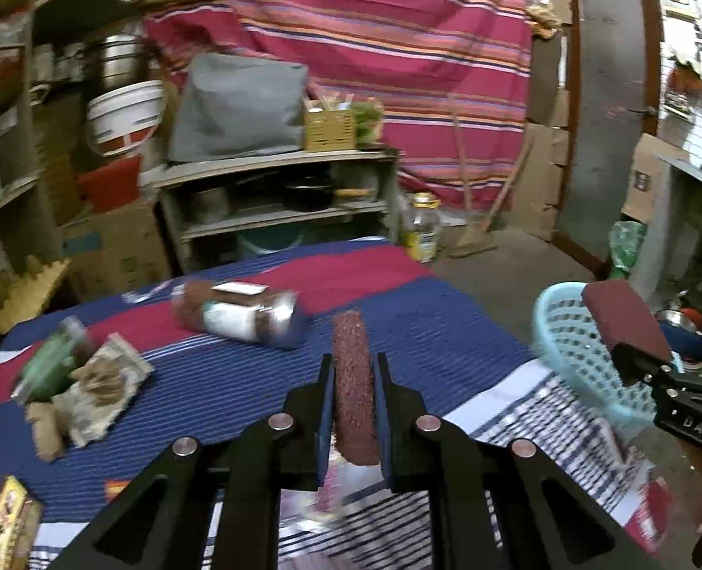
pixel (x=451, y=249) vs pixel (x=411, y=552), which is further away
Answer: pixel (x=451, y=249)
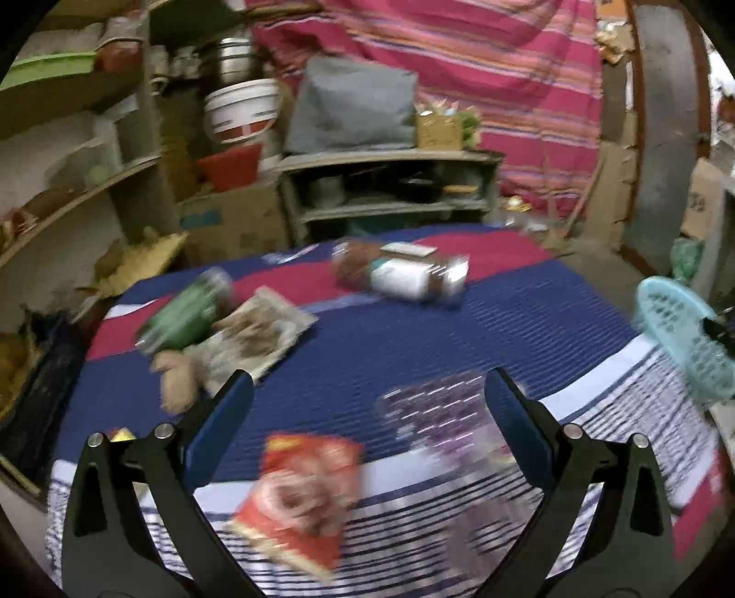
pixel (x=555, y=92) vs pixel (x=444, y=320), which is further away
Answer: pixel (x=555, y=92)
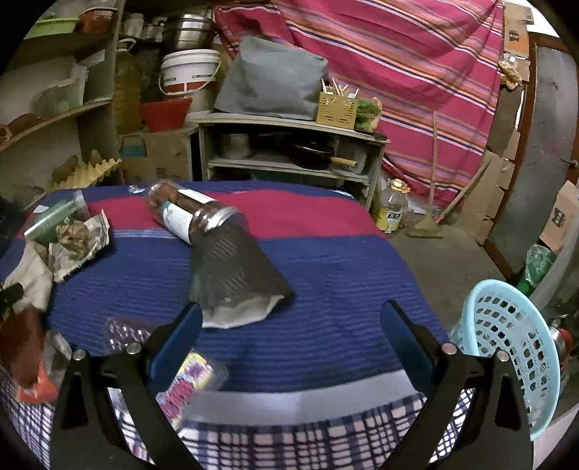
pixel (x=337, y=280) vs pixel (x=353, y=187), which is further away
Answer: pixel (x=353, y=187)
